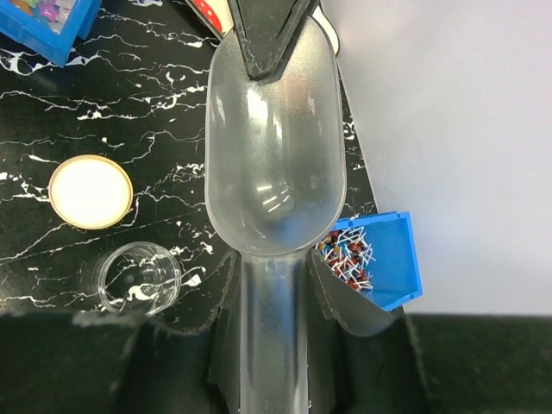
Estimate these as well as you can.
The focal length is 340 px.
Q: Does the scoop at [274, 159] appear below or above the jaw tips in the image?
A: above
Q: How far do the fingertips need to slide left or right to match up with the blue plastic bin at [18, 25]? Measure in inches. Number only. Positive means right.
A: -9.7
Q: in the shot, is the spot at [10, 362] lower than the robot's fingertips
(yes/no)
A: yes
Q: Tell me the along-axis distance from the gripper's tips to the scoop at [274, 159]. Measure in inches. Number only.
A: 1.0
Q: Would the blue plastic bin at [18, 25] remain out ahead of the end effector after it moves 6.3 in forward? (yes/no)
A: yes
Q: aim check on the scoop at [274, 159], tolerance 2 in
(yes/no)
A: yes
